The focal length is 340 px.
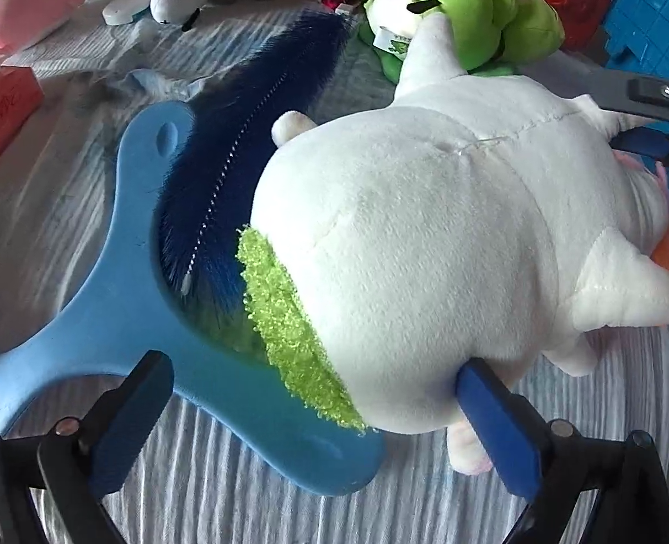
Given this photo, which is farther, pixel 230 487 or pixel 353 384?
pixel 230 487

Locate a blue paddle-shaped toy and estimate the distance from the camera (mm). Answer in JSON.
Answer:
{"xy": [90, 326], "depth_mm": 136}

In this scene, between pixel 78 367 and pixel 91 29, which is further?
pixel 91 29

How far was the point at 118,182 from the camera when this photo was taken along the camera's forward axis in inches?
6.62

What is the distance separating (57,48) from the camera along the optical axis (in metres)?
0.240

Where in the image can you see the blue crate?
(652, 16)

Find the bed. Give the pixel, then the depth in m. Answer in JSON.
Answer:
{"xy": [212, 502], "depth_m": 0.133}

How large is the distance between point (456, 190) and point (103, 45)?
15.64 inches

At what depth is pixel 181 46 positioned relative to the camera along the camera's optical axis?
253 mm

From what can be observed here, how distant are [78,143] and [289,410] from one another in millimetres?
246

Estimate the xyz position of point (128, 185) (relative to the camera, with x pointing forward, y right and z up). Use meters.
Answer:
(0.169, -0.121, 0.050)

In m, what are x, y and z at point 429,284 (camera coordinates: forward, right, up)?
(0.094, 0.027, -0.004)

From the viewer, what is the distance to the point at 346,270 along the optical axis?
95 millimetres

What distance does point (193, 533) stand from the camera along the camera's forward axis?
12.4 centimetres

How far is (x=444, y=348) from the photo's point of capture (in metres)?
0.095

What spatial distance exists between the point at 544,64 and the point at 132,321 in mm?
593

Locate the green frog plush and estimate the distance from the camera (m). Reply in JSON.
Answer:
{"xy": [476, 12], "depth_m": 0.178}

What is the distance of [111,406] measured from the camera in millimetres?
69

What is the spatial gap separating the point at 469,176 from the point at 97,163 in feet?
0.773

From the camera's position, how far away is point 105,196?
0.600 ft

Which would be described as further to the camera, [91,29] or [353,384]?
[91,29]

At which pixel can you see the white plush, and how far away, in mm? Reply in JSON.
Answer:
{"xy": [449, 238], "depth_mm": 96}
